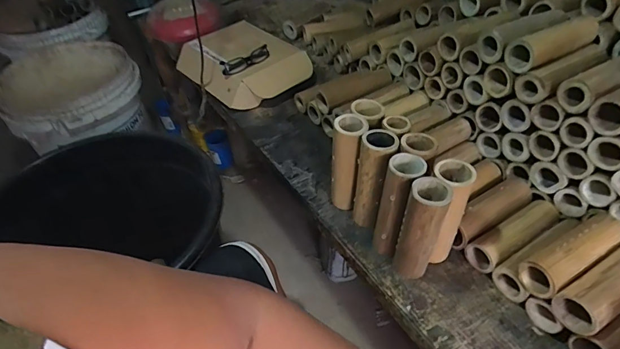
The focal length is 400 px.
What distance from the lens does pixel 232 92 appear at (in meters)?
0.935

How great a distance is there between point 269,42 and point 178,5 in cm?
40.1

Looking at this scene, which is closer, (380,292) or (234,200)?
(380,292)

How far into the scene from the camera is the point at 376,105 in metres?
0.673

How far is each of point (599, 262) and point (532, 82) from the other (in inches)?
11.16

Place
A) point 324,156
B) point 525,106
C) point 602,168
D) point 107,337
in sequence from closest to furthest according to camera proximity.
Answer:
point 107,337
point 602,168
point 525,106
point 324,156

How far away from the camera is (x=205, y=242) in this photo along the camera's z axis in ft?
2.281

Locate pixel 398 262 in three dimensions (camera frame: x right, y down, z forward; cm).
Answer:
(14.1, 14.0, 62.7)

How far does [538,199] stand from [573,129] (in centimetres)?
14.7

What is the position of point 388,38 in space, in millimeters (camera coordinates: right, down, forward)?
(189, -328, 951)

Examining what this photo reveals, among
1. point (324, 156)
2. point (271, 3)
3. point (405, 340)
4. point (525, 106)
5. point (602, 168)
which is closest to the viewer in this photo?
point (602, 168)

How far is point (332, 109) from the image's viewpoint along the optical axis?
85.2cm

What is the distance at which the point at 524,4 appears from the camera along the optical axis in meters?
0.780

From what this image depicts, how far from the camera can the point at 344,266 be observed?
1.130 meters

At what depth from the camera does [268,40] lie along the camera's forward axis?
3.391 feet

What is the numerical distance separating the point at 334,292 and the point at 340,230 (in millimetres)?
540

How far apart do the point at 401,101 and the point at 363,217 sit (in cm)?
30.0

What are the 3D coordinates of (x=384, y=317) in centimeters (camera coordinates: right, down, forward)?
(21.1, 40.3, 111.8)

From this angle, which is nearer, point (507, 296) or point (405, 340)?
point (507, 296)

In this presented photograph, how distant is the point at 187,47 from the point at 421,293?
79.8 centimetres

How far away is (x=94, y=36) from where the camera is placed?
1380 mm

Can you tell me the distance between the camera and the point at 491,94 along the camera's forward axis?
2.259ft

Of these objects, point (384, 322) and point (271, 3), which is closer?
point (384, 322)
